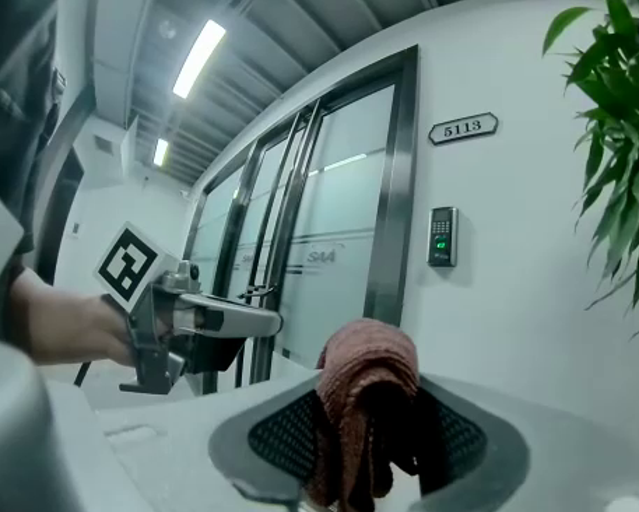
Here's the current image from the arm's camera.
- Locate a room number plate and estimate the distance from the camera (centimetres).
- [463, 126], 59.7cm
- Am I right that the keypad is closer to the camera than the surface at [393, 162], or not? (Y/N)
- Y
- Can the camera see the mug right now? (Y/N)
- N
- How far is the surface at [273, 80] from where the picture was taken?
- 214.8cm
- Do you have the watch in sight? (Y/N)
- N
